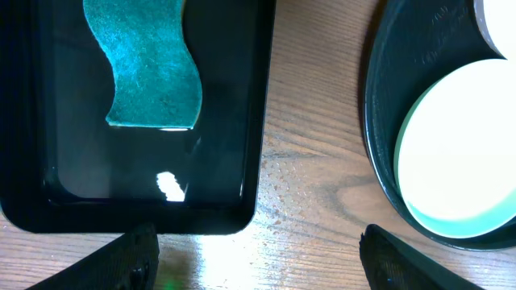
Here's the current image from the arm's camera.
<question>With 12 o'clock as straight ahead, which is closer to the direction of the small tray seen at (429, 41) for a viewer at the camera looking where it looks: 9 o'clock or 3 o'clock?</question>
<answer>3 o'clock</answer>
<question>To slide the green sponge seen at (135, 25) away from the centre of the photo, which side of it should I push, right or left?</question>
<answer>right</answer>
